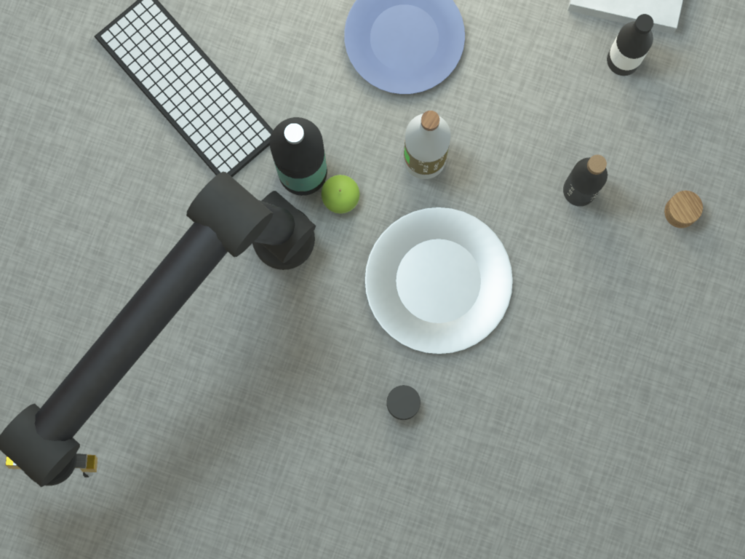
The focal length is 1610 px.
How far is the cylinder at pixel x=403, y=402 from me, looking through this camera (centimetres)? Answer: Around 278 centimetres.
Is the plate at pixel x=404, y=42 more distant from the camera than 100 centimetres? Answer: yes
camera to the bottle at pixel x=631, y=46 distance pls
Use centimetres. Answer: Roughly 274 centimetres from the viewpoint.
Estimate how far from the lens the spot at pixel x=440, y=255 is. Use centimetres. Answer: Estimated at 285 centimetres.
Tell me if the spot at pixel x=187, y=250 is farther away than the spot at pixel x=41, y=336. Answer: no
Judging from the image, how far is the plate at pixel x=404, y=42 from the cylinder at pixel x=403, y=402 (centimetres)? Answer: Estimated: 65 centimetres.
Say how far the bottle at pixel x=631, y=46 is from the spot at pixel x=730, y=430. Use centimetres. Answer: About 69 centimetres, straight-line.
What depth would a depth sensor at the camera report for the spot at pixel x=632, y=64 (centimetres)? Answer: It's roughly 282 centimetres from the lens.
